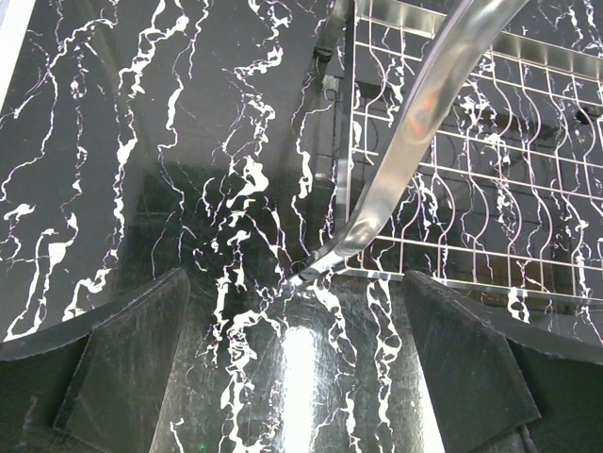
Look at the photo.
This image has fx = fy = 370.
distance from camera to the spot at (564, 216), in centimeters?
44.9
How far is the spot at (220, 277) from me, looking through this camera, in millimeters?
342
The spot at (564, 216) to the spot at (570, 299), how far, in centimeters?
10.2
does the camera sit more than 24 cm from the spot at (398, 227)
yes
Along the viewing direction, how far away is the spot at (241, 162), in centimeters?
37.4
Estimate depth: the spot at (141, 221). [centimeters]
33.8
